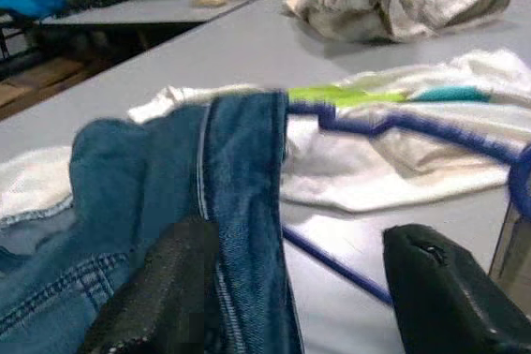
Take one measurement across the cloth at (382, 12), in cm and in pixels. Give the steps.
Physical span ≈ 36.9 cm
Edges: (291, 12), (502, 12)
Span in pixels = 502 - 291 = 211 px
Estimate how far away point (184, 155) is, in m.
0.151
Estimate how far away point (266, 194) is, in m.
0.132
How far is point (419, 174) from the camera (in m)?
0.323
